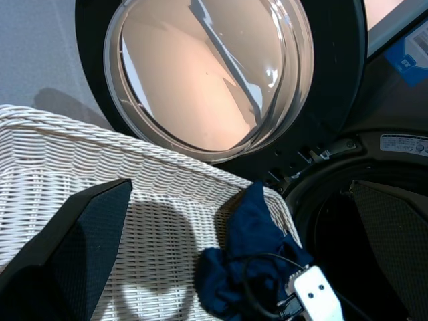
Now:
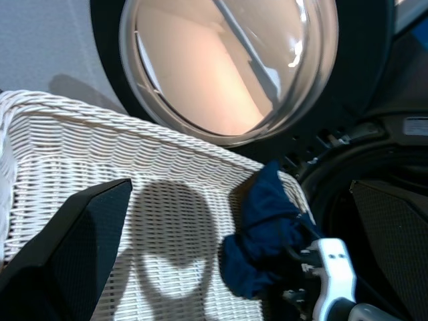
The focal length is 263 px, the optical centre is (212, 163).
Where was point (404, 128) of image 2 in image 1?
[380, 144]
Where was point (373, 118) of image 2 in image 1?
[351, 135]
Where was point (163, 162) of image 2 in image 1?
[146, 176]
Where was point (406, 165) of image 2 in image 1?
[383, 180]
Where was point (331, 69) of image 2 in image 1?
[308, 89]
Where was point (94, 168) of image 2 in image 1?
[77, 182]
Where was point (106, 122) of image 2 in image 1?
[89, 136]
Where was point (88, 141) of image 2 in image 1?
[71, 155]
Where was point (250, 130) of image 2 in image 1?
[234, 146]
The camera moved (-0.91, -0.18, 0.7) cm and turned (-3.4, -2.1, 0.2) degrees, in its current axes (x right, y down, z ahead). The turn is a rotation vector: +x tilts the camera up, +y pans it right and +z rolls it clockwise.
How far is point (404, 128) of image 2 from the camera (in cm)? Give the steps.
In image 1: (380, 144)
Lens distortion: small
Corrected for the turn = (380, 144) rotated by (3.4, 2.1, -0.2) degrees = (395, 127)
Disparity in x = 395 - 404 = -9 px, too small to triangulate
Depth ≈ 36.3 cm
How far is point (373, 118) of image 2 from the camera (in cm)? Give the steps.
In image 1: (351, 135)
Lens distortion: small
Corrected for the turn = (351, 135) rotated by (3.4, 2.1, -0.2) degrees = (365, 118)
Disparity in x = 365 - 373 = -8 px, too small to triangulate
Depth ≈ 38.9 cm
